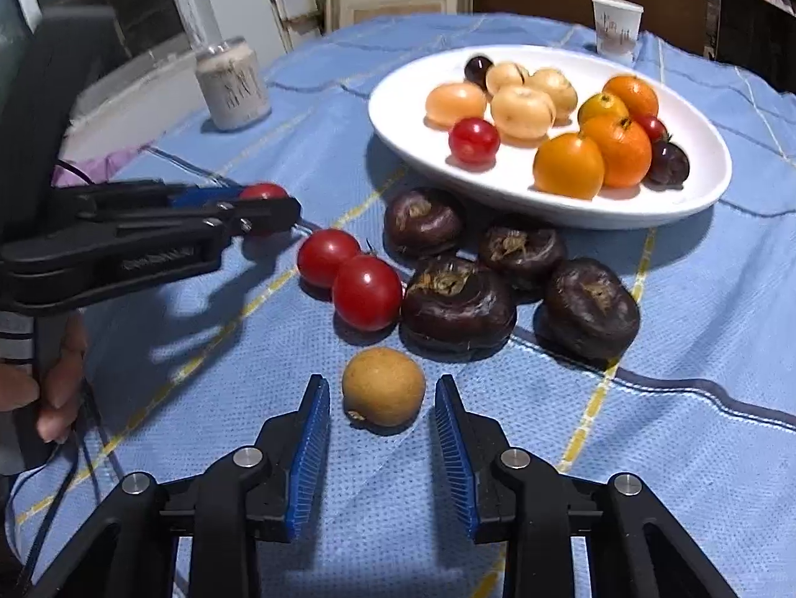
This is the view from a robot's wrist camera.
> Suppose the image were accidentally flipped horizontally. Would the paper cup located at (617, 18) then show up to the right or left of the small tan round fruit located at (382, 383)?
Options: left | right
left
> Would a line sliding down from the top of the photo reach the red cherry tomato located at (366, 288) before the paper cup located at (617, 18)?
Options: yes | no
no
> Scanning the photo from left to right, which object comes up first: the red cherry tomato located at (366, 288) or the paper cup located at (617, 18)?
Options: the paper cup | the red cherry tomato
the red cherry tomato
